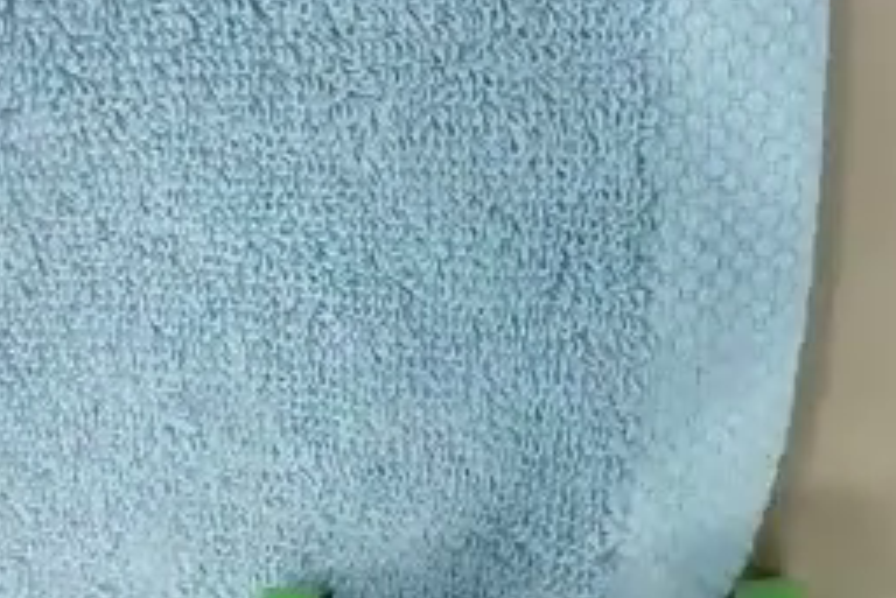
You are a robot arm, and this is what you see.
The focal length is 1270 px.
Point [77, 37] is 0 mm above the tabletop.
